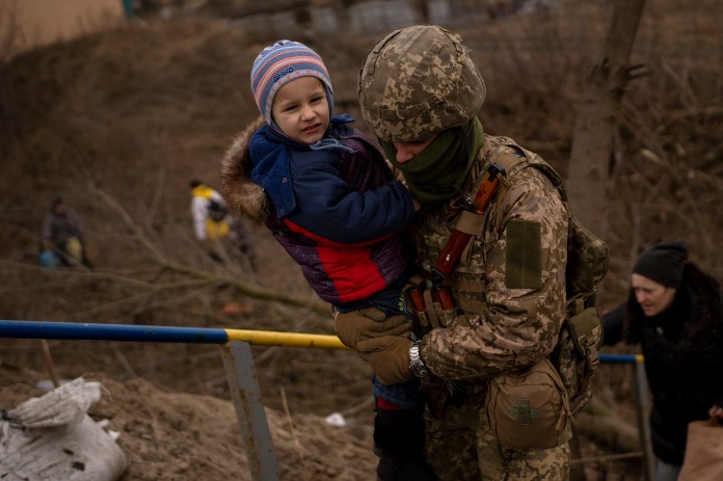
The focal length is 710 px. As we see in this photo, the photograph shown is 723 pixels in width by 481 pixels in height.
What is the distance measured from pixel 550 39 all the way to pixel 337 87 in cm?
615

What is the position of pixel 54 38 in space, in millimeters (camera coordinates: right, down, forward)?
(-8892, -5841, 20998)

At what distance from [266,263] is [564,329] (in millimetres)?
6833

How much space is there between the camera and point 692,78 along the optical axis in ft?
36.4

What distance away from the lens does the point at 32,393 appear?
3905 millimetres

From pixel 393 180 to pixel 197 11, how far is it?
30.5m

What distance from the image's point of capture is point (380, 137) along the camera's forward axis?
6.29 ft

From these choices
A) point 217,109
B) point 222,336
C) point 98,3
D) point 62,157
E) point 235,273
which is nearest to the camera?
point 222,336

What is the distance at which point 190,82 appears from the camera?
19388 mm

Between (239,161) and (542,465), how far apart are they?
1275mm

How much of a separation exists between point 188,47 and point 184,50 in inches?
6.5

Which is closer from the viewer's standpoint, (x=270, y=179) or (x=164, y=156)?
(x=270, y=179)

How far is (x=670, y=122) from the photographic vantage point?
10.2 metres

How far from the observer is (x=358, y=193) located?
1.93 m

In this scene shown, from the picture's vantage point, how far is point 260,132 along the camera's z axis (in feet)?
6.98

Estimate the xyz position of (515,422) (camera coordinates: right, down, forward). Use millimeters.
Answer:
(417, 491, 1902)

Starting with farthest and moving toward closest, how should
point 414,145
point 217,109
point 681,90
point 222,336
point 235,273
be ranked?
1. point 217,109
2. point 681,90
3. point 235,273
4. point 222,336
5. point 414,145

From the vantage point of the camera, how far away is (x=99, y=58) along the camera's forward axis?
19.7 metres

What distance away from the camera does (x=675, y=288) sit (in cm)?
312

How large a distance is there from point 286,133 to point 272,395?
5161mm

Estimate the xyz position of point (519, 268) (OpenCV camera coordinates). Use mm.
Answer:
(405, 72, 1806)

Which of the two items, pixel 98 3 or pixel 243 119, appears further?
pixel 98 3

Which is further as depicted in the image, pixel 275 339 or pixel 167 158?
pixel 167 158
